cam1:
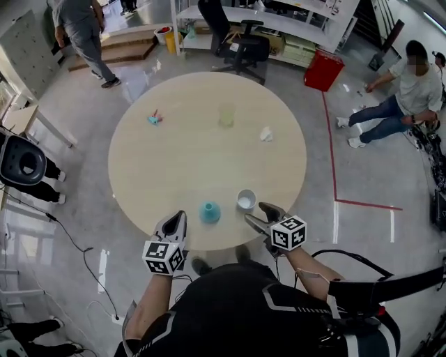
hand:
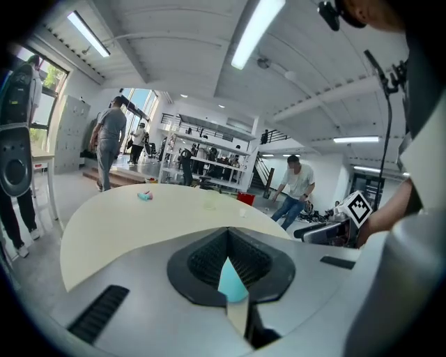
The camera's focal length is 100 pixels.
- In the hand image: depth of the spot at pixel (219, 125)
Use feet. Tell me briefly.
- Maybe 7.2 ft.
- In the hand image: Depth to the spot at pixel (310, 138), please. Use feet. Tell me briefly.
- The depth is 10.2 ft.
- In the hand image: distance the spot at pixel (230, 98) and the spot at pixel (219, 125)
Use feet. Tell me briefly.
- 3.5 ft or so.
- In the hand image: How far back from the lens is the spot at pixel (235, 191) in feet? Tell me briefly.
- 8.8 ft, roughly.
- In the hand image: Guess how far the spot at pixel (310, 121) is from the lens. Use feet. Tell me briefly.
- Close to 7.4 ft.
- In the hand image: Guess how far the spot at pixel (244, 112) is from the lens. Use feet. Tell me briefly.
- 8.8 ft or so.
